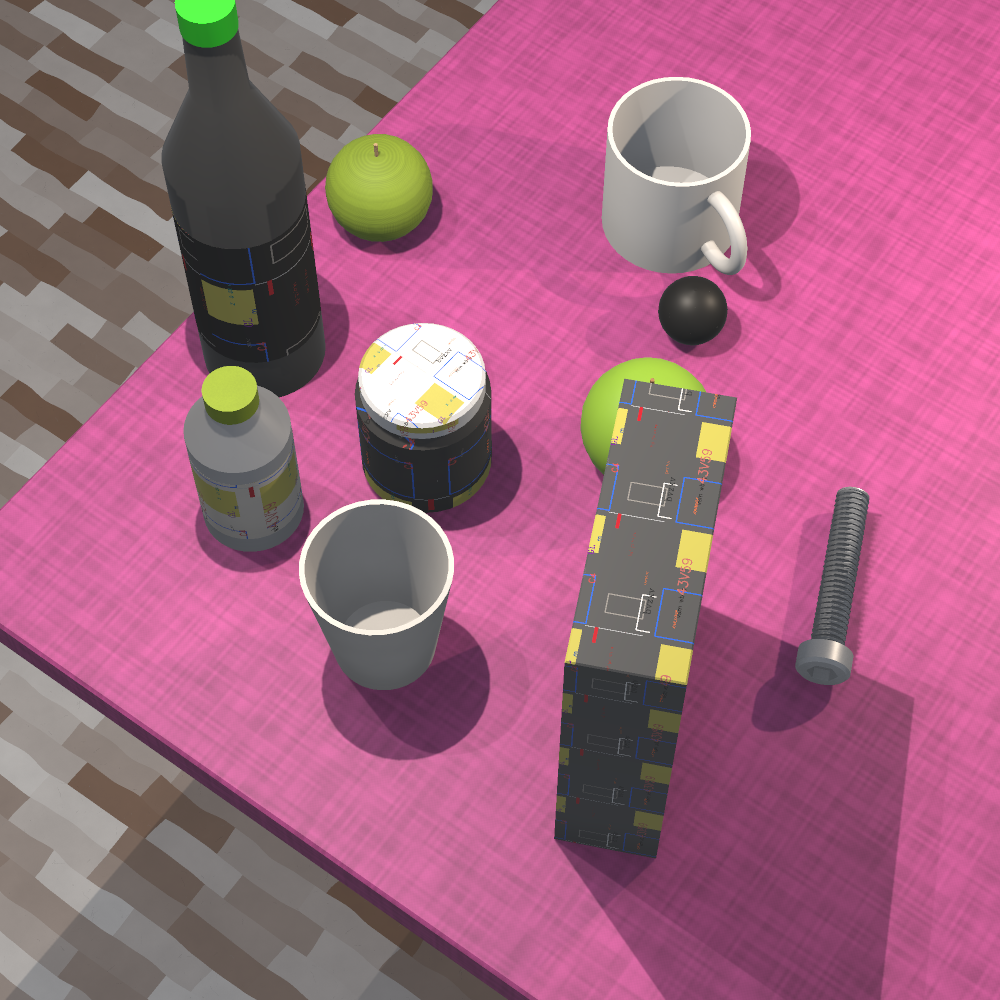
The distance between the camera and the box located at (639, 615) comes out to 94.1 centimeters.
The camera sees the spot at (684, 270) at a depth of 131.0 centimeters.
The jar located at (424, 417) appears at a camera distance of 114.1 centimeters.
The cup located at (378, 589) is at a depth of 117.6 centimeters.
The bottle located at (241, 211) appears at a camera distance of 110.6 centimeters.
